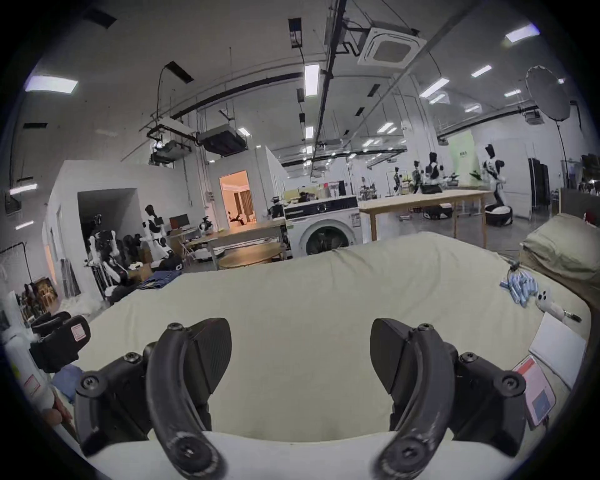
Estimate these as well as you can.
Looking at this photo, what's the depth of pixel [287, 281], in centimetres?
71.1
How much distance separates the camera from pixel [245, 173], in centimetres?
614.1
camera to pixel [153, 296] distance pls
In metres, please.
0.720
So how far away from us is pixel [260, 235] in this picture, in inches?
60.9
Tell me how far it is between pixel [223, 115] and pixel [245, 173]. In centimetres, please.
300.0
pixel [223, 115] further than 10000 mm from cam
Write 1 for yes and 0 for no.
0
